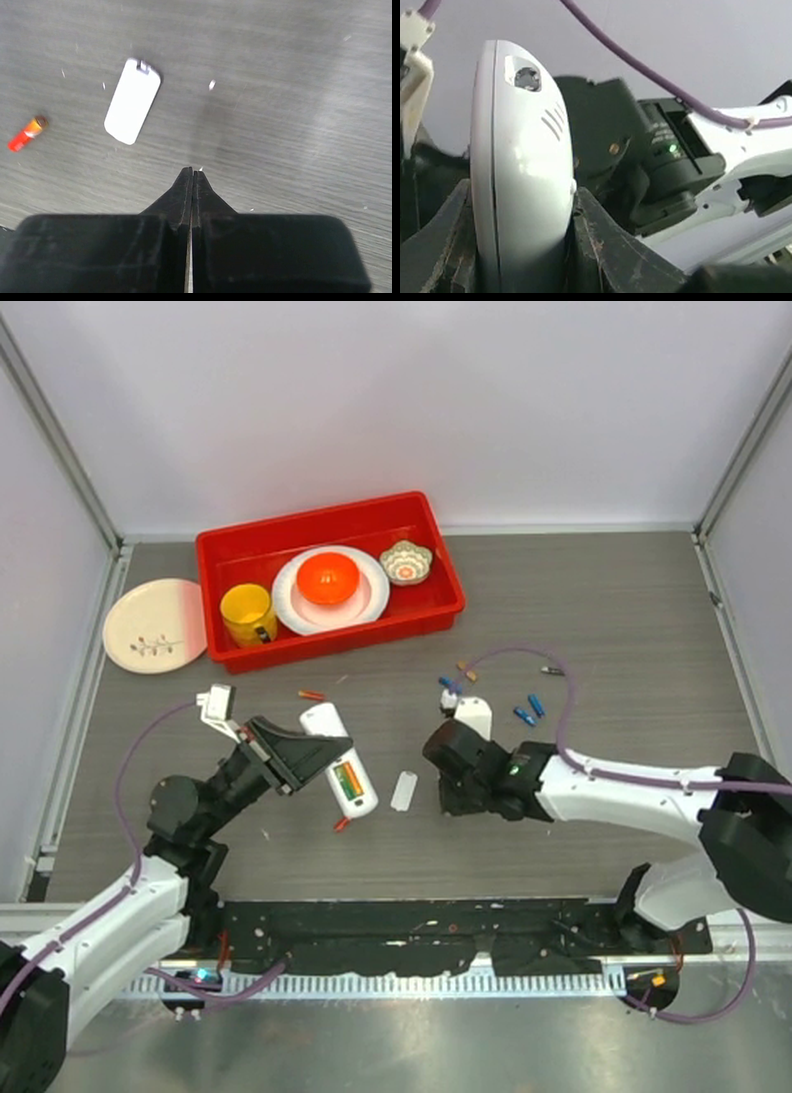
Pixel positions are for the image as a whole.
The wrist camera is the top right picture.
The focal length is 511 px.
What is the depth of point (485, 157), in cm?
8.7
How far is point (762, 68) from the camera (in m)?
0.80
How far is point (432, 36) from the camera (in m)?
0.81
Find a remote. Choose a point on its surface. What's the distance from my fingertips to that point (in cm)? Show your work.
Where the fingertips would meet: at (526, 193), depth ≈ 14.9 cm
Remote: at (517, 141), depth ≈ 8.7 cm
Ahead = object depth − fingertip depth = 8.7 − 14.9 = -6.2 cm
Right of the fingertips ≈ 0.0 cm
Down from the fingertips ≈ -1.6 cm
Total distance = √(ahead² + right² + down²) = √((-6.2)² + 0.0² + (-1.6)²) = 6.4 cm
